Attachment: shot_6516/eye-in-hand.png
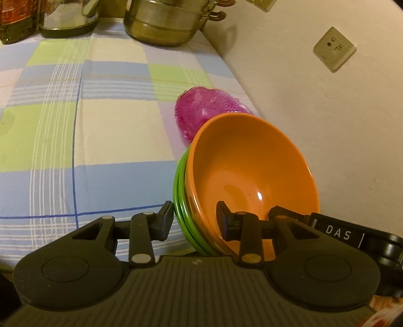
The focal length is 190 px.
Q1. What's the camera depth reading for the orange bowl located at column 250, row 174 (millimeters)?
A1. 218 mm

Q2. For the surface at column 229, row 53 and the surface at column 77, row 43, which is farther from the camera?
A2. The surface at column 229, row 53

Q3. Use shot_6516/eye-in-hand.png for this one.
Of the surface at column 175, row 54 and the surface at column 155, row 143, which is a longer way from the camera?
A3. The surface at column 175, row 54

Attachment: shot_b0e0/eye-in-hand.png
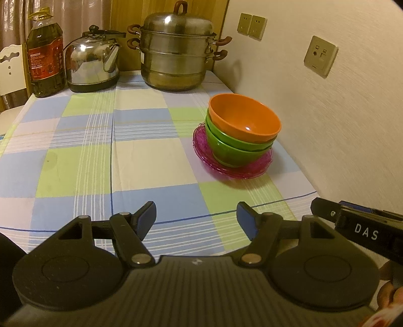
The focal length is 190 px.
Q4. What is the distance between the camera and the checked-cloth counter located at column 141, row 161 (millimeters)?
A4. 403 mm

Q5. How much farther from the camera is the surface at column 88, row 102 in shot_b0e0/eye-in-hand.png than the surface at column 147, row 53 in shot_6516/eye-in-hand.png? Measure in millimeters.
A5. 71 mm

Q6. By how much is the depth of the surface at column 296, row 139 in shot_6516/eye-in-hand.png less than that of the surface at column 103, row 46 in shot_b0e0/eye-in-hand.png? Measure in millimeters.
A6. 89 mm

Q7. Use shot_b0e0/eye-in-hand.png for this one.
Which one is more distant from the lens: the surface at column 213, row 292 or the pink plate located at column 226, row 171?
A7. The pink plate located at column 226, row 171

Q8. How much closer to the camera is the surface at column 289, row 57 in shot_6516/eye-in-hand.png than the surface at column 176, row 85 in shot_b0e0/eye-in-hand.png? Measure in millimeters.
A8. 229 mm

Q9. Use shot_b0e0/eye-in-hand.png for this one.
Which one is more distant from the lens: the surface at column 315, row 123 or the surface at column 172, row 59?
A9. The surface at column 172, row 59

